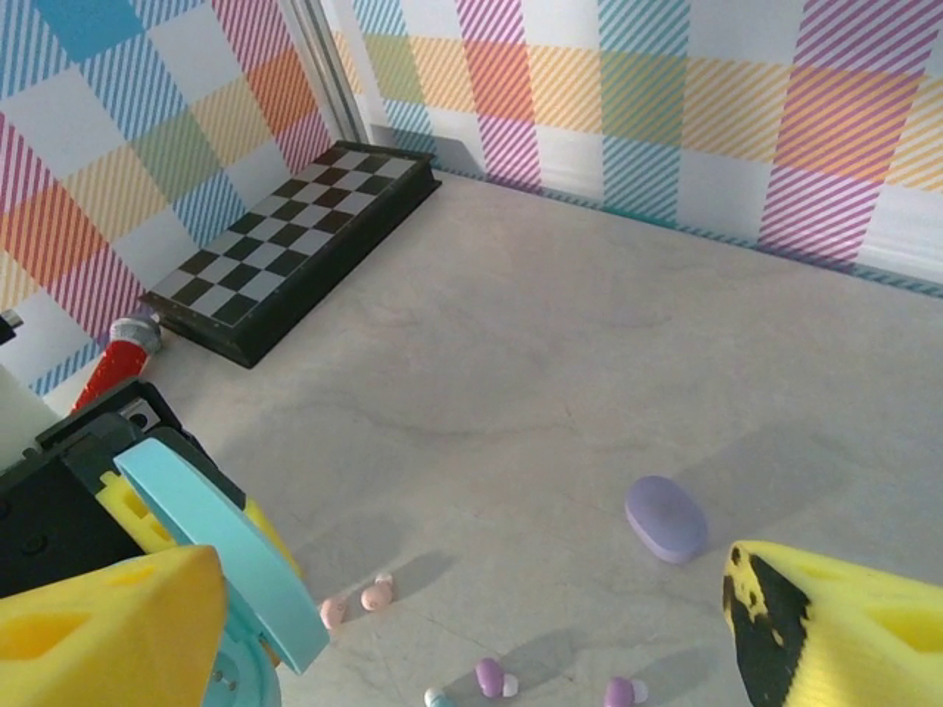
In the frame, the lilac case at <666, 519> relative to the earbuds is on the right.
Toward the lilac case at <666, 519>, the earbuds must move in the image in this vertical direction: up.
